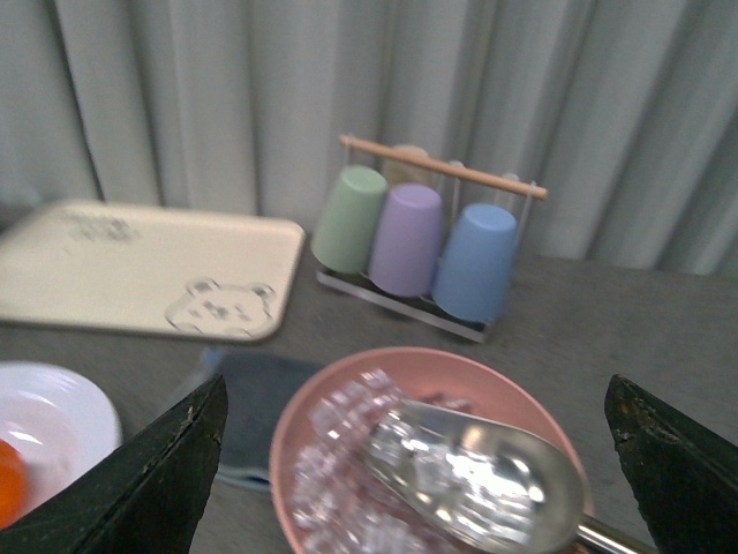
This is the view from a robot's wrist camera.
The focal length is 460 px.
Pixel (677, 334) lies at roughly 60.2 centimeters from the camera.
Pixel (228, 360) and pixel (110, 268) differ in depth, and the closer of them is pixel (228, 360).
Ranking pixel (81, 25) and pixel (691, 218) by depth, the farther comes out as pixel (691, 218).
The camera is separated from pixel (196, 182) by 67.1 centimeters.
